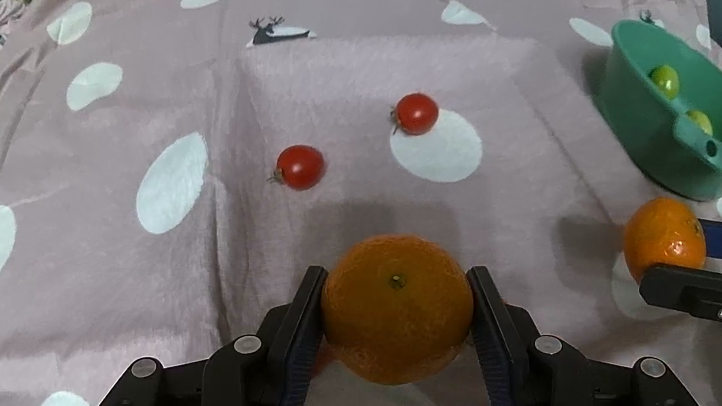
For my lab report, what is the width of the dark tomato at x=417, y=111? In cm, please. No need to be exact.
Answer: 3
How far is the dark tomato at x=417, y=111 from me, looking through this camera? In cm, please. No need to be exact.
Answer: 25
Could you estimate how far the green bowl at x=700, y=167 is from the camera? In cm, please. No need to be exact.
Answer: 21
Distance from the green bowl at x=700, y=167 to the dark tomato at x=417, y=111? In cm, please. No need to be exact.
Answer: 23
